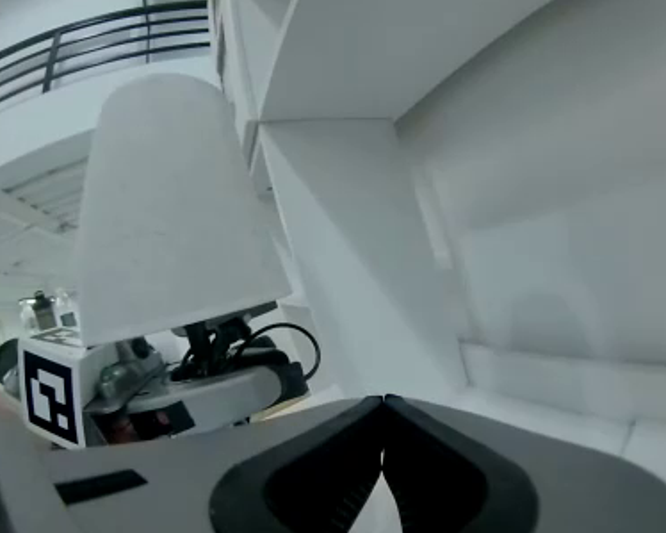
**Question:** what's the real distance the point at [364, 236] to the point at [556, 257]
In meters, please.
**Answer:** approx. 0.263 meters

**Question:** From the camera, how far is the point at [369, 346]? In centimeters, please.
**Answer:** approx. 37.4 centimeters

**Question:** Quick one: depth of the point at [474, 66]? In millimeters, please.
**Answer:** approx. 282 millimeters

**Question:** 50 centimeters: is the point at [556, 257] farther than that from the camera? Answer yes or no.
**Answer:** no

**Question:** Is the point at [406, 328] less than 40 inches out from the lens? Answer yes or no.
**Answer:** yes

